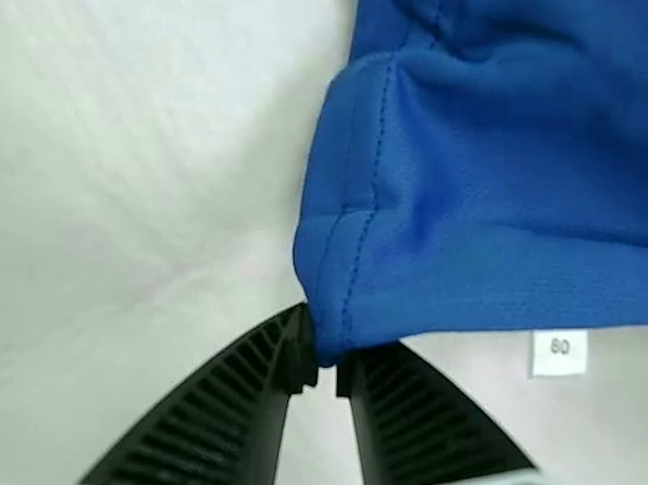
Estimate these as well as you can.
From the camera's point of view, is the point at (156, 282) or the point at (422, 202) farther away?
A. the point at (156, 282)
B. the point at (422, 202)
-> A. the point at (156, 282)
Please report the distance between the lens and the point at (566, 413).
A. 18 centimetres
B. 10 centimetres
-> A. 18 centimetres
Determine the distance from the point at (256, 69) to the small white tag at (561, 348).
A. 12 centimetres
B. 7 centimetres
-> A. 12 centimetres
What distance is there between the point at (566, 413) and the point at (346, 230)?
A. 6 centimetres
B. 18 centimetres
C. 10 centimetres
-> C. 10 centimetres
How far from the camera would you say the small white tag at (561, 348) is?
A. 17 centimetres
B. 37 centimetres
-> A. 17 centimetres
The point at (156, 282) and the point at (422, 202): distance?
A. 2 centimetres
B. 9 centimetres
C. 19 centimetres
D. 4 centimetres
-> B. 9 centimetres
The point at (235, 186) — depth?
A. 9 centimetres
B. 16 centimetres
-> B. 16 centimetres
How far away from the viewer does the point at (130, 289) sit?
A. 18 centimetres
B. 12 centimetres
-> A. 18 centimetres
